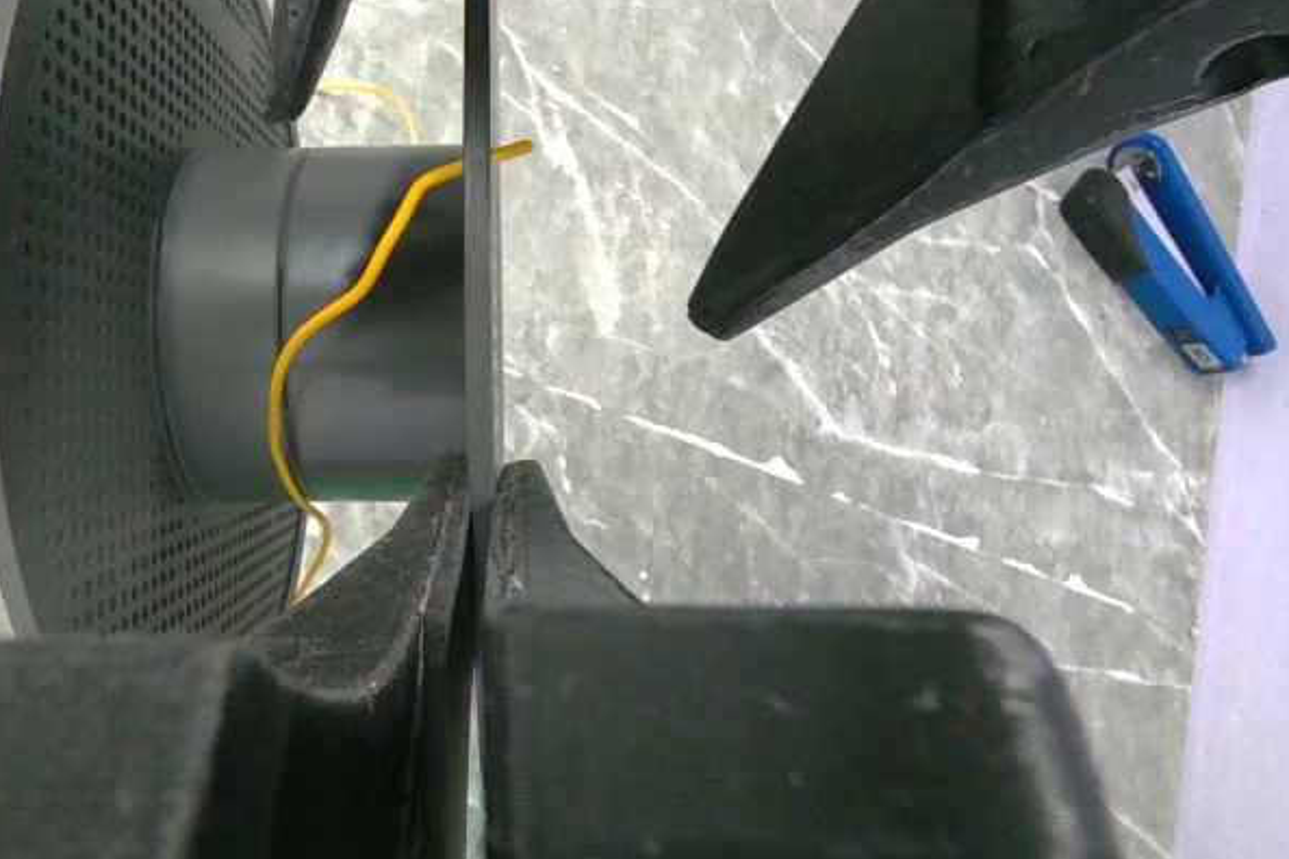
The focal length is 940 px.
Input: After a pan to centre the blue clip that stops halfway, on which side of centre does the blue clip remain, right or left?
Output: right
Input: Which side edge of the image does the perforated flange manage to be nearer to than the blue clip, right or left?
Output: left
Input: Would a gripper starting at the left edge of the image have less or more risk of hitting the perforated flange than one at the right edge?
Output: more
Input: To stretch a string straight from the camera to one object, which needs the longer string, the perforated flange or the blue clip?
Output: the blue clip
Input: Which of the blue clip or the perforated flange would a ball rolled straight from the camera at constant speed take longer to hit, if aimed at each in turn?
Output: the blue clip
